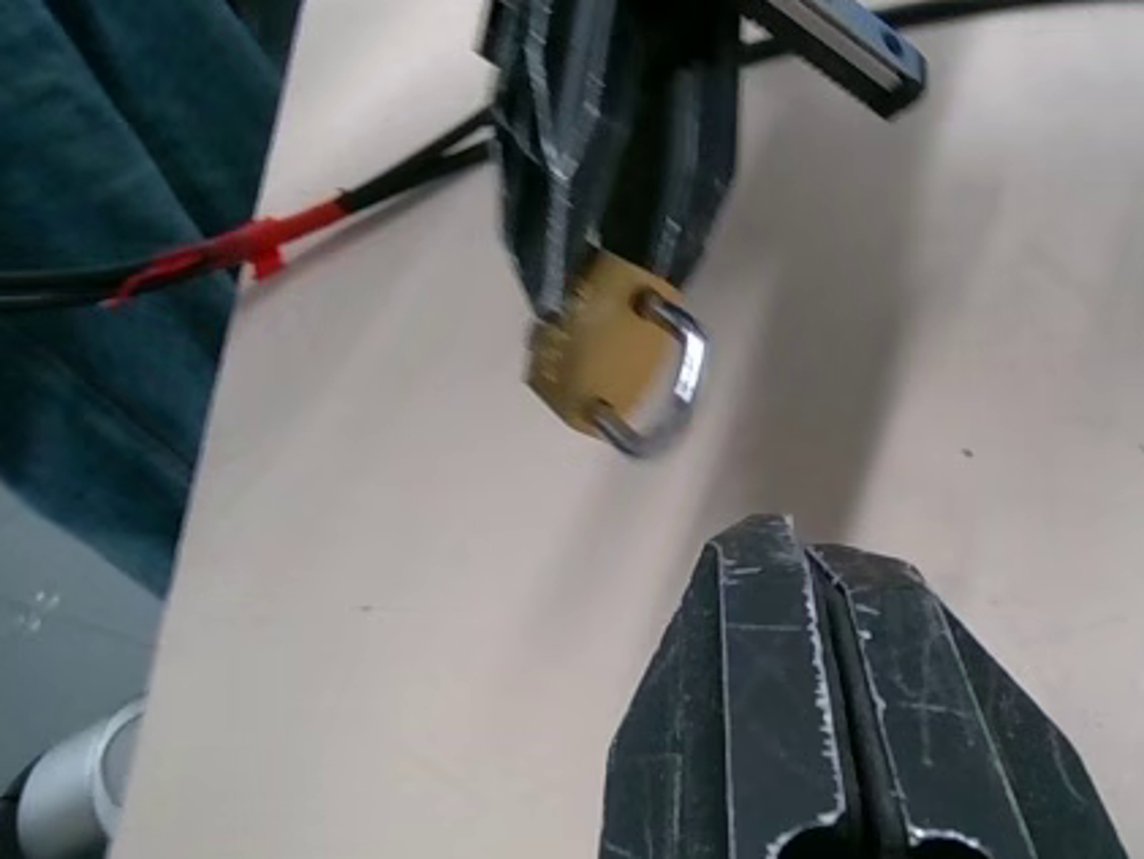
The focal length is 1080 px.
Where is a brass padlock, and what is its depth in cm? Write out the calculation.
Pixel: (601, 357)
Edge pixels: (568, 424), (678, 297)
Size in the image = sqrt((678 - 568)^2 + (424 - 297)^2) = 168 px
Physical size ≈ 2.5 cm
Distance from the camera = focal length * physical size / size in the image = 1080 * 2.5 / 168 = 16.1 cm
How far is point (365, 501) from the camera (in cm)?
24.3
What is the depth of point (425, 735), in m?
0.192
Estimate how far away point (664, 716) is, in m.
0.069
